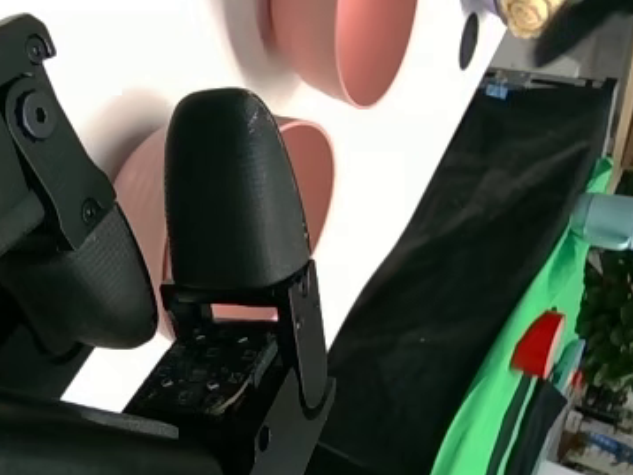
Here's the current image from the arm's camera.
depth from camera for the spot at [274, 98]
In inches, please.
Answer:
17.6
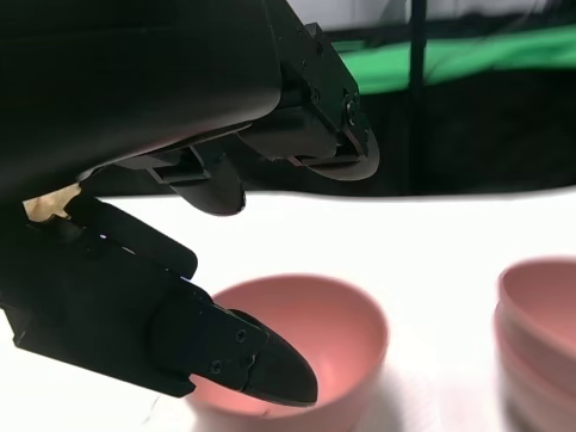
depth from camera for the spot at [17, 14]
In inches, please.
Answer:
2.3
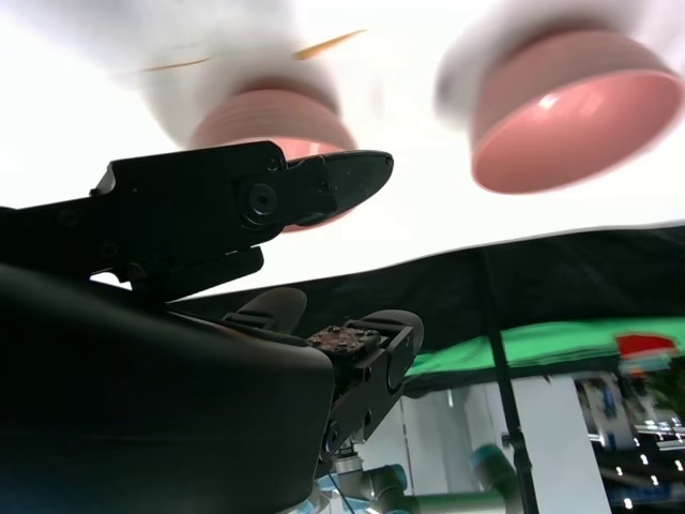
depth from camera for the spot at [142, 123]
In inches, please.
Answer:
10.4
